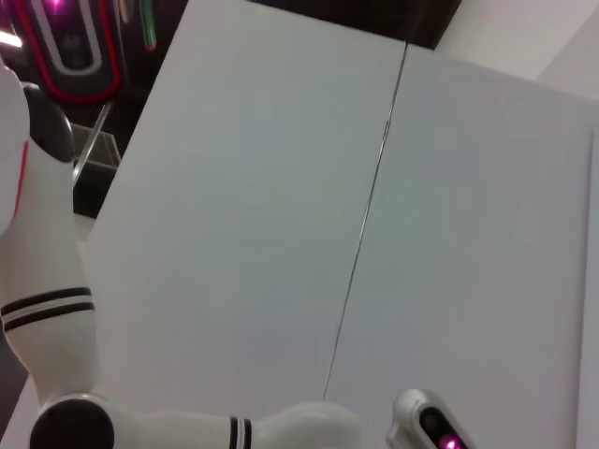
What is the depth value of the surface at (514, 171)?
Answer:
99.1 centimeters
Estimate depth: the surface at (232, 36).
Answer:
98.3 centimeters
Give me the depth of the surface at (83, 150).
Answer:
440.2 centimeters
